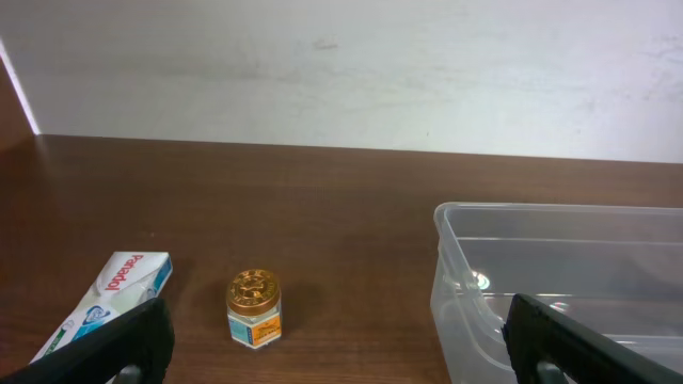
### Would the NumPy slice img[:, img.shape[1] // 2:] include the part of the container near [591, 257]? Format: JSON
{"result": "yes"}

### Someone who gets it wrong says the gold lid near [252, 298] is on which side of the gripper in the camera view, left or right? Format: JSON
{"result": "right"}

